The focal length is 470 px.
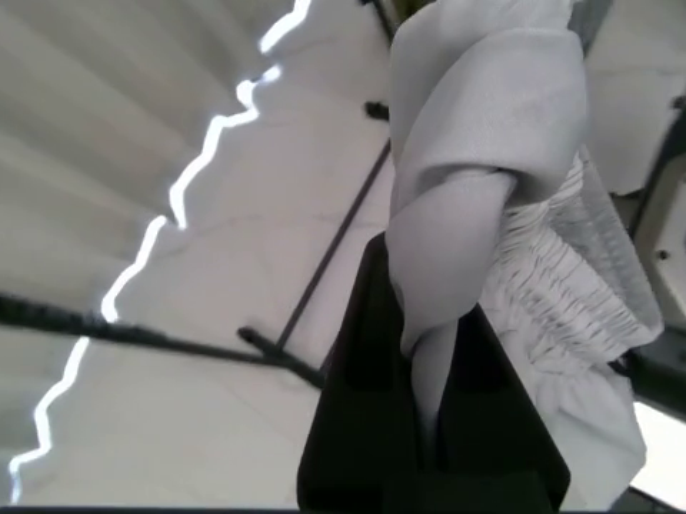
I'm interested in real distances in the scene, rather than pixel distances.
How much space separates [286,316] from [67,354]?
72.0cm

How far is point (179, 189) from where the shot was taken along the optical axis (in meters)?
1.500

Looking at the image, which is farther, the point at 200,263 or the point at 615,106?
the point at 200,263

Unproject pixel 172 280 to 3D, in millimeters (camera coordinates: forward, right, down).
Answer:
(1421, -514, 71)

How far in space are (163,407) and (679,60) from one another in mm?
1576

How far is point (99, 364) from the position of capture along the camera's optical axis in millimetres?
1426

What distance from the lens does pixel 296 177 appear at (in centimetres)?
136.7

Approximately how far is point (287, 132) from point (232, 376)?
0.736 meters

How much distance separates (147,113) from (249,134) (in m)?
0.299

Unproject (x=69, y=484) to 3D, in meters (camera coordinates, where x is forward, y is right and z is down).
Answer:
(1.336, -0.776, 0.648)

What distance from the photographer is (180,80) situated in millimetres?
1351

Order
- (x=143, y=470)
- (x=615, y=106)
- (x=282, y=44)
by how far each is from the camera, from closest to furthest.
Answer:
1. (x=615, y=106)
2. (x=143, y=470)
3. (x=282, y=44)

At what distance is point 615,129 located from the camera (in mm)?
1062

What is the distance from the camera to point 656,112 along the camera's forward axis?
103.6 cm

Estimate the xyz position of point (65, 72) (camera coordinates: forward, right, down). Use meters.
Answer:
(1.119, -0.657, -0.439)

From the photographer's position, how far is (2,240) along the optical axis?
1169 millimetres

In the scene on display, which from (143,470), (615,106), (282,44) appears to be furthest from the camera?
(282,44)

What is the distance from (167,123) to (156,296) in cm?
51.6

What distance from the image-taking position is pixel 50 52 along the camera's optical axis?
42.40 inches

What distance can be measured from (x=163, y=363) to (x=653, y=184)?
1.294 meters

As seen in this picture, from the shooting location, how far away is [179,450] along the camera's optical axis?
1238 mm

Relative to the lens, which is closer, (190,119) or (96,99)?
(96,99)

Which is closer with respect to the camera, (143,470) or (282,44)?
(143,470)
